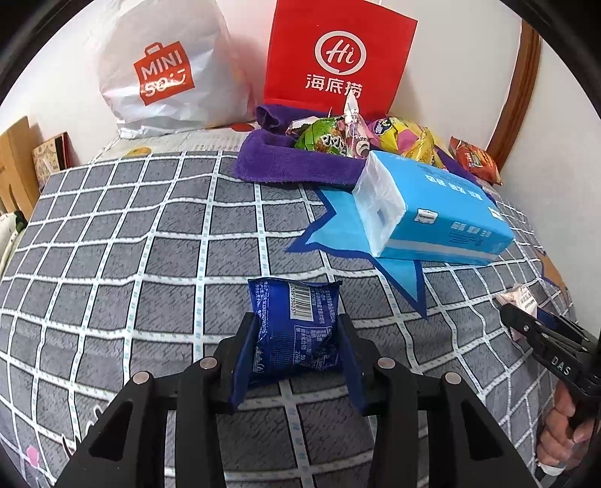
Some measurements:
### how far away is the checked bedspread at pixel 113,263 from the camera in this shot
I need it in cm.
12.9 centimeters

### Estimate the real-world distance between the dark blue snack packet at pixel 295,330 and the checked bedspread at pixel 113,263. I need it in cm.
13.8 centimeters

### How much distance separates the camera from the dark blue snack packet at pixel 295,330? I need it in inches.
4.3 inches

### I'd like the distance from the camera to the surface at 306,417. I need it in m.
0.091 meters

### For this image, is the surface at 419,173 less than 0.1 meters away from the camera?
No

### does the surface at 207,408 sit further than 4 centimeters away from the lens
Yes

